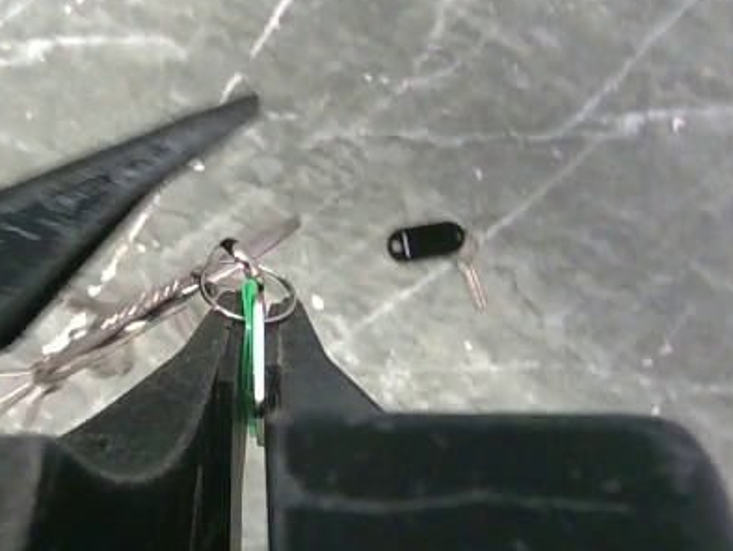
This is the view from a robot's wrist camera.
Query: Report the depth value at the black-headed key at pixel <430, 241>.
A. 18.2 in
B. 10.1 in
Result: A.
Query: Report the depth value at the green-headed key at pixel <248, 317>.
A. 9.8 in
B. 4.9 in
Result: B.
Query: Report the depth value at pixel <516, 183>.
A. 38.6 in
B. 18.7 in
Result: B.
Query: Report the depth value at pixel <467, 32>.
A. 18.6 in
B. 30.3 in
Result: A.
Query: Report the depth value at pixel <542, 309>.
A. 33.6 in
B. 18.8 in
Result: B.
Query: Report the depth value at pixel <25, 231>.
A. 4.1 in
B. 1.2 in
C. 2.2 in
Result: A.
